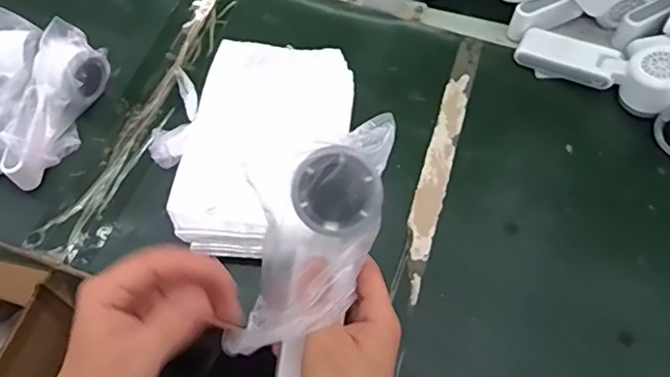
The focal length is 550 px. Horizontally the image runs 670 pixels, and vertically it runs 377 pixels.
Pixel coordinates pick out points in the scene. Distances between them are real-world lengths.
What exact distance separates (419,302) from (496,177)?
0.157 metres

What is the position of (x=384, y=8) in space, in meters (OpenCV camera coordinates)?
(0.058, -0.215, 0.655)

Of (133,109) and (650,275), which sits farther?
(133,109)

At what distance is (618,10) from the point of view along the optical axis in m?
0.639

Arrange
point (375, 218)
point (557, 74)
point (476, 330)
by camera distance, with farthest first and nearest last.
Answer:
1. point (557, 74)
2. point (476, 330)
3. point (375, 218)

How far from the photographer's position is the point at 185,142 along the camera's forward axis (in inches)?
19.90

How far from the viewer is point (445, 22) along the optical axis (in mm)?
664

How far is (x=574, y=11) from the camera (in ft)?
2.153

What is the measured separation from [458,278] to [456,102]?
202 millimetres

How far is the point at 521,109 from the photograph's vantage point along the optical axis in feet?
1.983

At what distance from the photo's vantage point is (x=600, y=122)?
1.960 ft

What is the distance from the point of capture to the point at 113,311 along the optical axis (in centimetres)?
31.9

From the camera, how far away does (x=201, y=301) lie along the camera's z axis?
31.3 centimetres

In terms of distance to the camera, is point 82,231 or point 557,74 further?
point 557,74

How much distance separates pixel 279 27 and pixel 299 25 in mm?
24

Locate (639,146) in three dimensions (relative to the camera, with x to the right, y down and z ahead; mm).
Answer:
(312, -43, 581)

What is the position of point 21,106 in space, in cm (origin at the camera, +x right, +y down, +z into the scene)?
(-31.8, -8.4, 53.5)

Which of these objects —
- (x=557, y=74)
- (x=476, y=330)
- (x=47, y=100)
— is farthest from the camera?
(x=557, y=74)

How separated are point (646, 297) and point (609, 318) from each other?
0.040m

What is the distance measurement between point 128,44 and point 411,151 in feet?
1.177

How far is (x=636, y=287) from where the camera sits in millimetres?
506

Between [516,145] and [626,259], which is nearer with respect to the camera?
[626,259]

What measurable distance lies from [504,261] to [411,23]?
30.6 cm
